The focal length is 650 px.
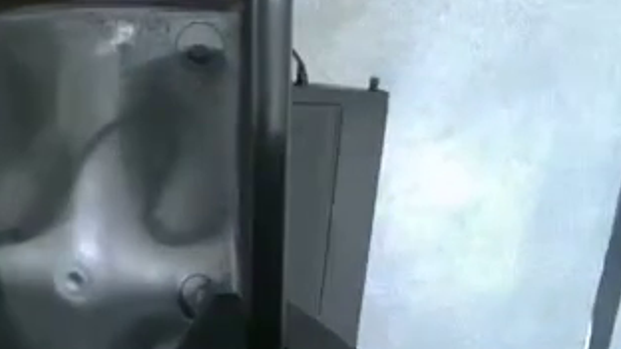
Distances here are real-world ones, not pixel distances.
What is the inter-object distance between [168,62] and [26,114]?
0.044 metres

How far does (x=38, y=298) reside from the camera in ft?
0.595

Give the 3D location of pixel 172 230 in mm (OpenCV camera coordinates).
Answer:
(-40, 16, 181)

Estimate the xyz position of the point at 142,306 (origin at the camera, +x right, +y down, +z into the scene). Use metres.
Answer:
(-0.049, 0.038, 0.182)

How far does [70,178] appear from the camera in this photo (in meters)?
0.178

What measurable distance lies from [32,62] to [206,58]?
4.8 centimetres

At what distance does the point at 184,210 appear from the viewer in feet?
0.591

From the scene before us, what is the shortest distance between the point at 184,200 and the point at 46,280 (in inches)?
1.94

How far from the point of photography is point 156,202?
0.180 meters

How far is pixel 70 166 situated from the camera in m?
0.177

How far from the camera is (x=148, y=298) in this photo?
18.2cm

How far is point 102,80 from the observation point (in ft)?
0.561

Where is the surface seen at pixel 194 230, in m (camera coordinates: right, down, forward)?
(-0.033, 0.016, 0.181)

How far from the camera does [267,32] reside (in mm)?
84

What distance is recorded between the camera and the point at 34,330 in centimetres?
18.2
